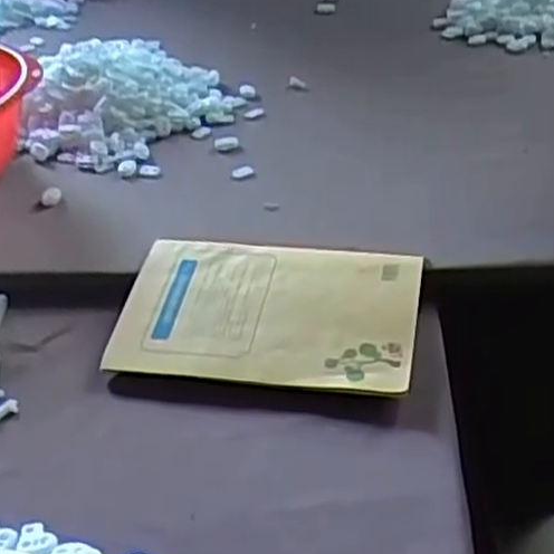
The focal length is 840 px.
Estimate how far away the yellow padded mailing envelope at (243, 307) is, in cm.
59.0
